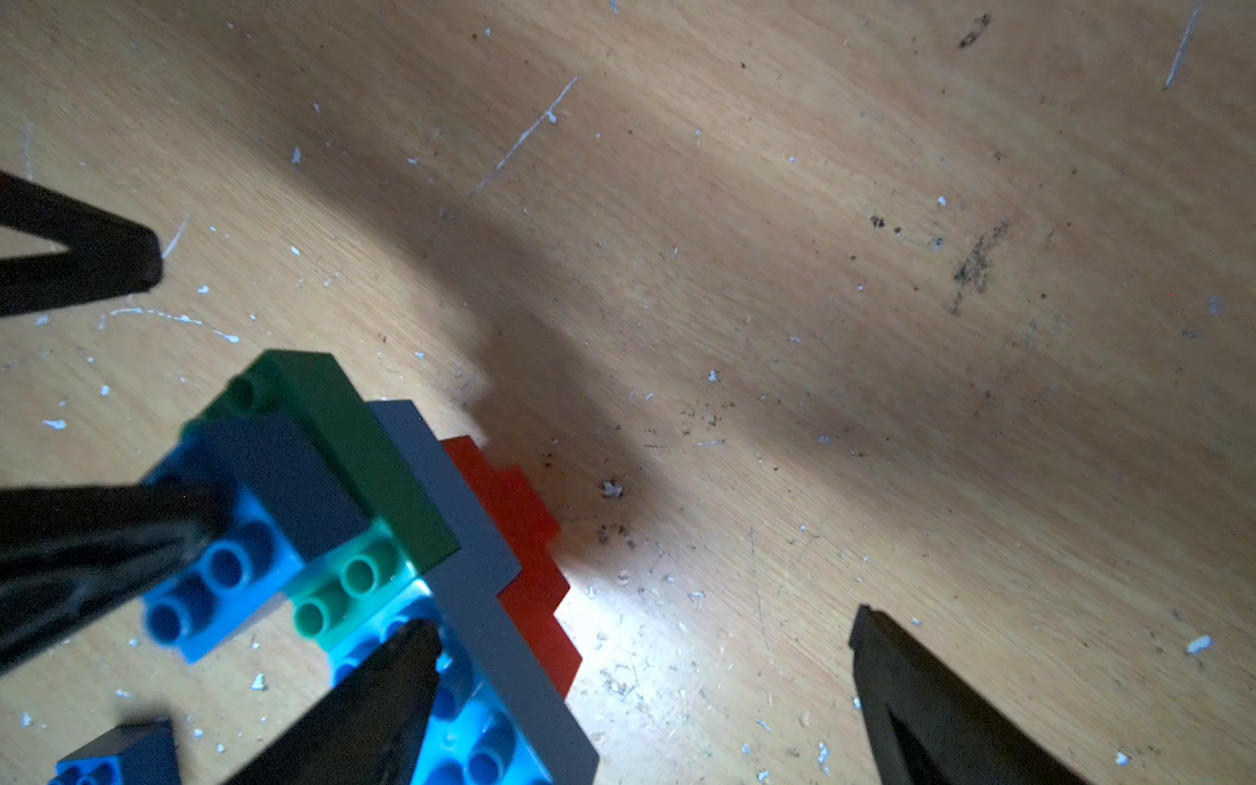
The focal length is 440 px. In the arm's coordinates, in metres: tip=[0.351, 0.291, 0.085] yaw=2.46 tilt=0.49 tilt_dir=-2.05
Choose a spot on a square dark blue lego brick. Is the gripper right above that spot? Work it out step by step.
Square dark blue lego brick: pixel (133, 756)
Where the gripper would land: (656, 535)
Gap right in the picture ~ -0.223 m
Gap up in the picture ~ -0.093 m
Picture right, in the arm's axes = (cos(yaw), sin(yaw)) = (cos(2.46), sin(2.46)) = (-0.777, 0.630)
Picture up, in the arm's axes = (-sin(yaw), cos(yaw)) = (-0.630, -0.777)
Move = gap right * picture right + gap up * picture up = -0.223 * (-0.777, 0.630) + (-0.093) * (-0.630, -0.777) = (0.232, -0.068) m
Goal = tip + move = (0.351, 0.291) + (0.232, -0.068) = (0.583, 0.223) m
Distance to move = sqrt(0.232**2 + (-0.068)**2) = 0.242 m
Lined up (within 0.02 m)? 0.242 >= 0.02, so no
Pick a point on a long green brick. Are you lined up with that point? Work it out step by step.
Long green brick: pixel (294, 383)
Where the gripper would land: (656, 535)
Gap right in the picture ~ -0.076 m
Gap up in the picture ~ 0.053 m
Picture right, in the arm's axes = (cos(yaw), sin(yaw)) = (cos(2.46), sin(2.46)) = (-0.777, 0.630)
Picture up, in the arm's axes = (-sin(yaw), cos(yaw)) = (-0.630, -0.777)
Move = gap right * picture right + gap up * picture up = -0.076 * (-0.777, 0.630) + 0.053 * (-0.630, -0.777) = (0.026, -0.089) m
Goal = tip + move = (0.351, 0.291) + (0.026, -0.089) = (0.377, 0.202) m
Distance to move = sqrt(0.026**2 + (-0.089)**2) = 0.093 m
Lined up (within 0.02 m)? 0.093 >= 0.02, so no
